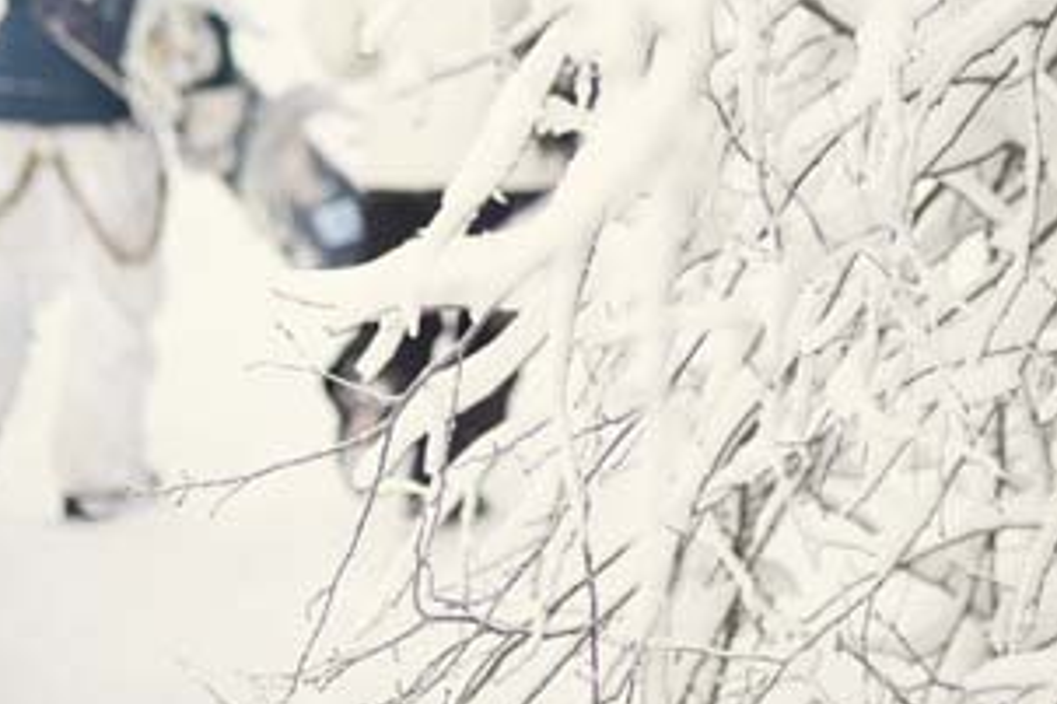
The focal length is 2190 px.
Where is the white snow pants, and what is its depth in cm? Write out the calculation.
Location: (75, 260)
Opposite edges: (47, 127), (89, 492)
Apparent span = sqrt((89 - 47)^2 + (492 - 127)^2) = 367 px
Physical span: about 79.3 cm
Depth = focal length * physical span / apparent span = 2190 * 79.3 / 367 = 473.2 cm
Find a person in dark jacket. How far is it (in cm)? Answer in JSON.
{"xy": [71, 124], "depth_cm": 471.5}
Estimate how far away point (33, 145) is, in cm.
471.8
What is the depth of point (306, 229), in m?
4.894
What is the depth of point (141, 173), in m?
4.820
